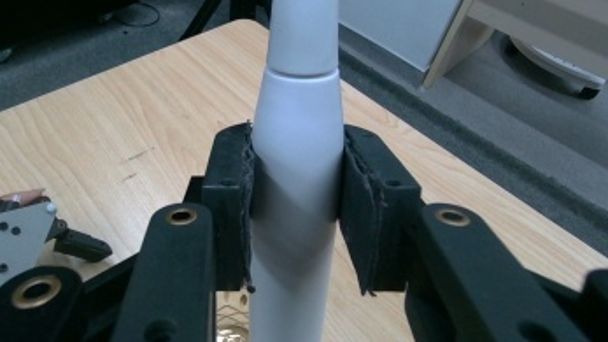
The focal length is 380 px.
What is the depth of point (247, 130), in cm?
10.3
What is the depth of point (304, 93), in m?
0.085
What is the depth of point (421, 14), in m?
1.344
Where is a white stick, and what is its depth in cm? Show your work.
Pixel: (298, 121)
Opposite edges: (253, 130), (342, 132)
Span in the image = sqrt((342 - 253)^2 + (132 - 130)^2) = 89 px
True span ≈ 2.2 cm
Distance from the camera = focal length * true span / span in the image = 380 * 2.2 / 89 = 9.4 cm
